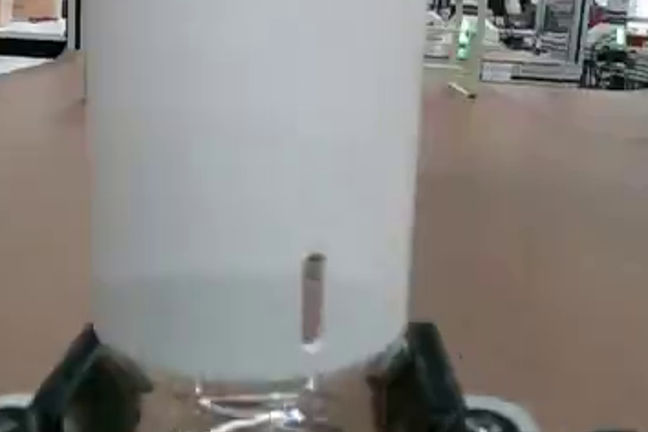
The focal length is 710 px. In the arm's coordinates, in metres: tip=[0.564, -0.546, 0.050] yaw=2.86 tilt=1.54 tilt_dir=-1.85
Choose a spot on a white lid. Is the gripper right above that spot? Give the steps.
White lid: at (257, 39)
Where the gripper would land: below the picture
Error right in the picture: about -0.001 m
Error up in the picture: about -0.040 m (as if seen from straight overhead; perspective puts the point's pixel above the landing spot)
Picture right, in the arm's axes = (cos(yaw), sin(yaw)) = (cos(2.86), sin(2.86)) = (-0.961, 0.278)
Picture up, in the arm's axes = (-sin(yaw), cos(yaw)) = (-0.278, -0.961)
Move = error right * picture right + error up * picture up = -0.001 * (-0.961, 0.278) + (-0.040) * (-0.278, -0.961) = (0.012, 0.038) m
Goal = tip + move = (0.564, -0.546) + (0.012, 0.038) = (0.576, -0.508) m
Distance to move = sqrt(0.012^2 + 0.038^2) = 0.040 m
Lined up (within 0.02 m)? 0.040 >= 0.02, so no
